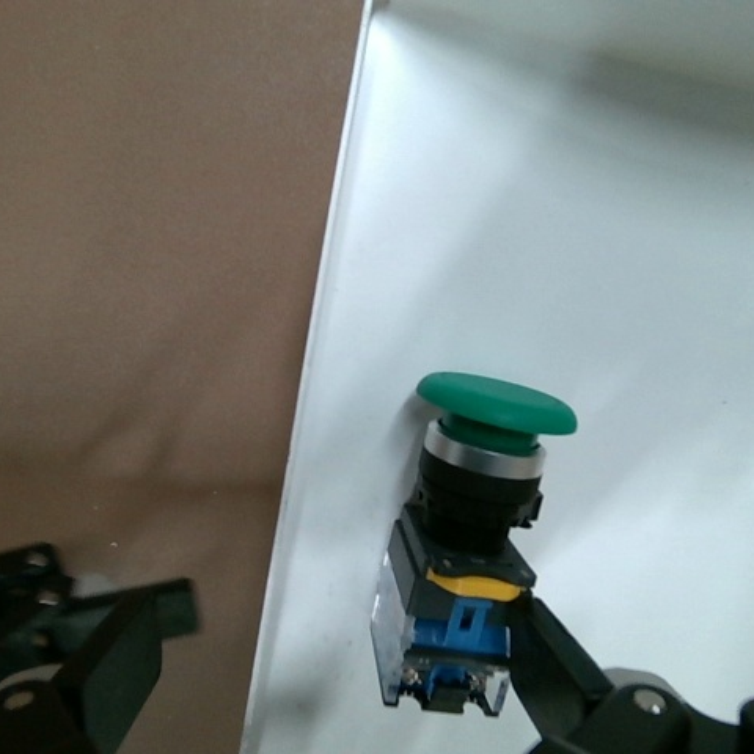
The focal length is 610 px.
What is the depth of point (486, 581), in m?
0.173
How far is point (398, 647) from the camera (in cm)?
18.0
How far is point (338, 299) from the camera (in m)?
0.237
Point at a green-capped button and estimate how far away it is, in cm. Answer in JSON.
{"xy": [492, 415], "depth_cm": 19.4}
